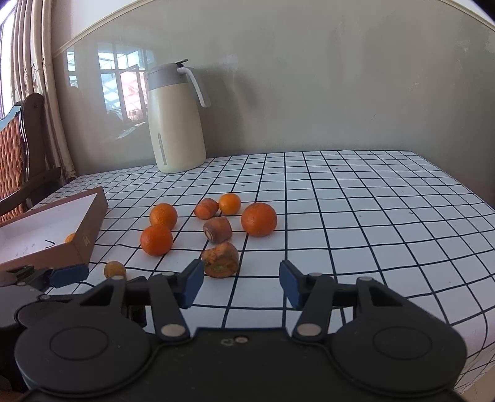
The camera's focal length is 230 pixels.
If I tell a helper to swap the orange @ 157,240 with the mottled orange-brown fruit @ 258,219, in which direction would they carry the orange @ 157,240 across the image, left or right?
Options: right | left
right
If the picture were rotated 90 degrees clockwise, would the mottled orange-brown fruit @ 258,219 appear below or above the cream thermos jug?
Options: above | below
below
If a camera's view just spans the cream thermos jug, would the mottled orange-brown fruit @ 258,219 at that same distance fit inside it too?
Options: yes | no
yes
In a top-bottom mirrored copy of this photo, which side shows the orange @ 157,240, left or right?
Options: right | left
left
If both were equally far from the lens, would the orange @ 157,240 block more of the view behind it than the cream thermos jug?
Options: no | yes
no
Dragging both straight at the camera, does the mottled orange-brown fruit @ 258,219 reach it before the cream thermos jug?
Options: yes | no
yes
